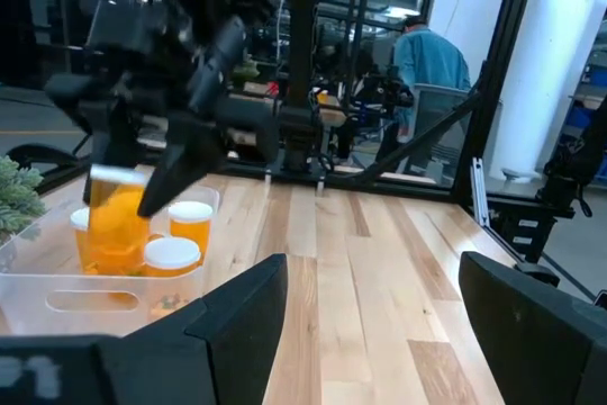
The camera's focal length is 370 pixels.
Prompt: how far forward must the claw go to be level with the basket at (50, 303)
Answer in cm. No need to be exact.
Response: About 12 centimetres, forward only.

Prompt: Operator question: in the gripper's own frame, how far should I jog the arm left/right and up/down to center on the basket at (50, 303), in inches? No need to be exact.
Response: Move the gripper 9 inches left and 4 inches down.

